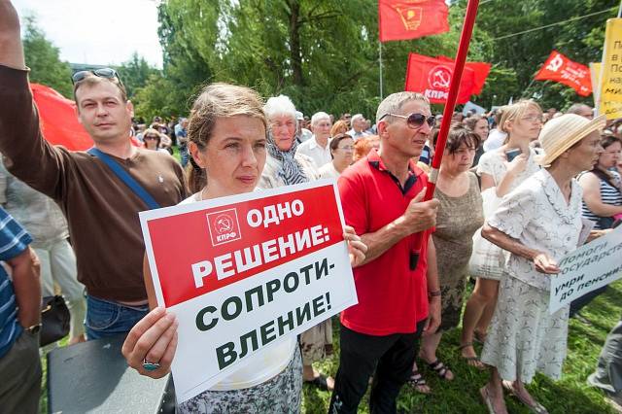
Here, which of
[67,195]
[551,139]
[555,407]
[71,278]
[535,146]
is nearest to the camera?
[67,195]

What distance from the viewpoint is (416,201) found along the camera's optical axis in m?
1.75

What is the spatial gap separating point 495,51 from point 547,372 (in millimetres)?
37939

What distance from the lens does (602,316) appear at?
12.4 ft

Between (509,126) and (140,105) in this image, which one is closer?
(509,126)

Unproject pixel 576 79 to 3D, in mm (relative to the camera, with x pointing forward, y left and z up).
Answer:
(10180, -8091, 3890)

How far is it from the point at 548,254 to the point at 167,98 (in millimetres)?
36502

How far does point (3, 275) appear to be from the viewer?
144 cm

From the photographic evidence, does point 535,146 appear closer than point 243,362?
No

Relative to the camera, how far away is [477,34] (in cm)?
1958

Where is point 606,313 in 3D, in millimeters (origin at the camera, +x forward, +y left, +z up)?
(3832, -3391, -1219)

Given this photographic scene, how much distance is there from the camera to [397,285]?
189 cm

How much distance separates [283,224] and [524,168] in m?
2.88

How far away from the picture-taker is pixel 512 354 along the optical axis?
2.33 m

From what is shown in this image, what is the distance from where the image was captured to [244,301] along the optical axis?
45.2 inches

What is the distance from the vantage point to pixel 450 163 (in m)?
2.67

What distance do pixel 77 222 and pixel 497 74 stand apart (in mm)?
35733

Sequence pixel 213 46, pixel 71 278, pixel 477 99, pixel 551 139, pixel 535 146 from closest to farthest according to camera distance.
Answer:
pixel 551 139 < pixel 71 278 < pixel 535 146 < pixel 213 46 < pixel 477 99

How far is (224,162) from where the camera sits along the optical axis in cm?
122

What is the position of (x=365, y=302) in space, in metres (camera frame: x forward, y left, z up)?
(1.94, -0.32, -0.55)

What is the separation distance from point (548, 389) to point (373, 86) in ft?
54.9

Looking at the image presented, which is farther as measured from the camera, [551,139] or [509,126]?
[509,126]

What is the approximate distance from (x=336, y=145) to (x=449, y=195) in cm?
158
